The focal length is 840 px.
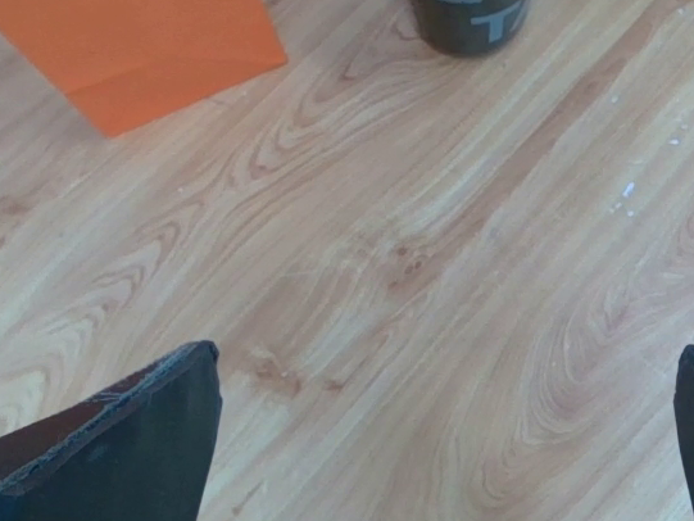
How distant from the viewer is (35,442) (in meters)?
0.103

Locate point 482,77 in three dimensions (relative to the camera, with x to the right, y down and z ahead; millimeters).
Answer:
(78, -103, 466)

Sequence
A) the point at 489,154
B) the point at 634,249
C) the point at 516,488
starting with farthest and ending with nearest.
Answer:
the point at 489,154 > the point at 634,249 > the point at 516,488

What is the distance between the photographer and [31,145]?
19.55 inches

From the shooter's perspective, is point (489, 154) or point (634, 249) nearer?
point (634, 249)

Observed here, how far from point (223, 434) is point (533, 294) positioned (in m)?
0.173

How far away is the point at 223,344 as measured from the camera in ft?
1.454

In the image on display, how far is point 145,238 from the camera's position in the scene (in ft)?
1.537

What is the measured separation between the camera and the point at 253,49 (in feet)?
1.519

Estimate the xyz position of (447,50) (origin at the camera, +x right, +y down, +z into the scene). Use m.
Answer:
(0.057, -0.118, 0.466)

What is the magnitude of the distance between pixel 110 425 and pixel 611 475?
0.336 m

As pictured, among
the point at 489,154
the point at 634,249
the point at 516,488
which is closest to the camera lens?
the point at 516,488

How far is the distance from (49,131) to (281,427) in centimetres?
22.0

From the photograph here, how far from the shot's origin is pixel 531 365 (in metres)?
0.414

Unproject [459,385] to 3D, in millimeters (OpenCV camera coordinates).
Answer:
(58, 63, 417)

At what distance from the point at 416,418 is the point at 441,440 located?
0.66 inches

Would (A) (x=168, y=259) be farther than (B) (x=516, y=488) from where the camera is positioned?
Yes

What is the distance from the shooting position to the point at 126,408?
114 millimetres

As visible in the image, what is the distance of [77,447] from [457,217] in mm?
358

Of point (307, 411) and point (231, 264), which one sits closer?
point (307, 411)

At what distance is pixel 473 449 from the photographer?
1.334 ft

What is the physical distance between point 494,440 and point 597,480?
0.053 meters

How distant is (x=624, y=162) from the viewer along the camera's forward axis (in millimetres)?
438
